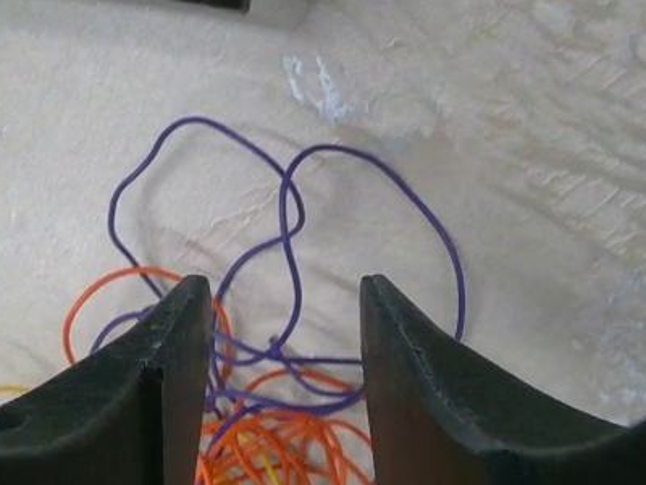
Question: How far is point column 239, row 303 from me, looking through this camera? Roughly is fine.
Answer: Approximately 0.22 m

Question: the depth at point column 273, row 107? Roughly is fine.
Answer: Approximately 0.20 m

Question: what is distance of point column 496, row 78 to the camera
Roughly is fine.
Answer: Approximately 0.19 m

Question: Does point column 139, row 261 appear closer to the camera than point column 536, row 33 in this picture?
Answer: Nope

